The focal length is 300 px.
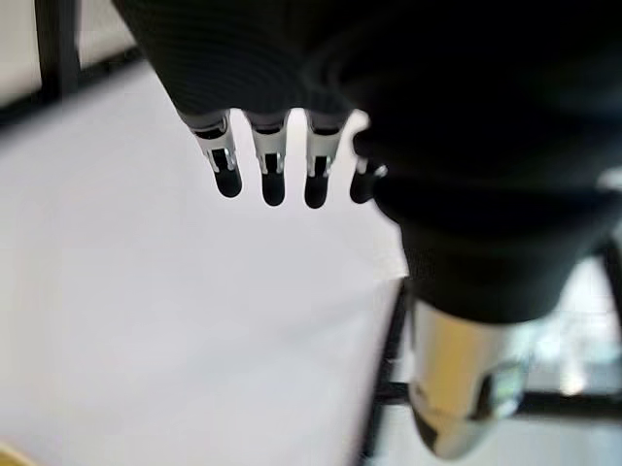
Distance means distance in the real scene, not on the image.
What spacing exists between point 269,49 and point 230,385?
38.7 centimetres

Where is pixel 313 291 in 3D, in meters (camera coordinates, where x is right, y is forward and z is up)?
(-0.011, 0.488, -0.063)

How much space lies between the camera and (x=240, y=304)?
1.337 feet

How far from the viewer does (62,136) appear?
32.7cm

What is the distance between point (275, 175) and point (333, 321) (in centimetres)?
35.7

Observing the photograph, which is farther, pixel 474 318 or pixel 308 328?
pixel 308 328

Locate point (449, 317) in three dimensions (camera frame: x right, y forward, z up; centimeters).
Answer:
(2.4, 5.7, -1.2)

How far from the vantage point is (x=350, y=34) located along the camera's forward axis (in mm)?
48

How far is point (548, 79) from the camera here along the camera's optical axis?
0.130ft

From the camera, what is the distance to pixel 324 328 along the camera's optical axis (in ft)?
1.585

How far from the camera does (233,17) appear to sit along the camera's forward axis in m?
0.055

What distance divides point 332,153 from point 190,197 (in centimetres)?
30.8

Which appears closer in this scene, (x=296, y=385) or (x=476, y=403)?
(x=476, y=403)

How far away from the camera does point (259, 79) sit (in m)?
0.072

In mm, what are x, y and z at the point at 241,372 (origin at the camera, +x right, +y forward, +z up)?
(-99, 387, -151)

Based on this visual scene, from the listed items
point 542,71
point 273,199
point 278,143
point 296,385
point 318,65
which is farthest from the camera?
point 296,385

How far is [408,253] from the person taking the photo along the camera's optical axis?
62mm

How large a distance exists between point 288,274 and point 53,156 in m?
0.305

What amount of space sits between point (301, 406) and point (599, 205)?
1.465ft

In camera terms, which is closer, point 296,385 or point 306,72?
point 306,72

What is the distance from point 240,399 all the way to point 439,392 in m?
0.365

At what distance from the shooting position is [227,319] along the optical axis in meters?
0.392

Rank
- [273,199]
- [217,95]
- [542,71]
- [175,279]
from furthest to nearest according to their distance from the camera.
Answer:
1. [175,279]
2. [273,199]
3. [217,95]
4. [542,71]
